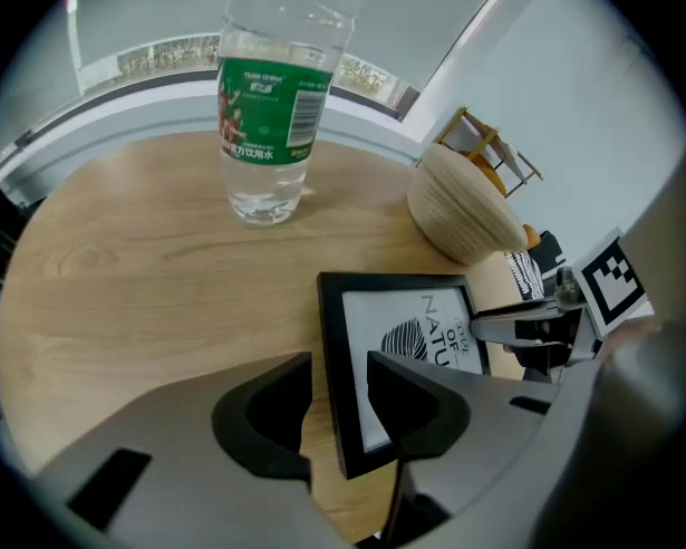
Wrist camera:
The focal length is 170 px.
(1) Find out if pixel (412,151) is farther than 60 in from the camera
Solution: No.
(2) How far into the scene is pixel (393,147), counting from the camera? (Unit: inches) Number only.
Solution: 31.8
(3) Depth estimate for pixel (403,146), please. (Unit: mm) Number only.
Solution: 807
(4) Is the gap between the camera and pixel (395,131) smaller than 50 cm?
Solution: No.
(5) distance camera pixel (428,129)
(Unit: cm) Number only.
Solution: 77.8
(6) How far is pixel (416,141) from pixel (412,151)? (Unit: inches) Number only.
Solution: 2.7
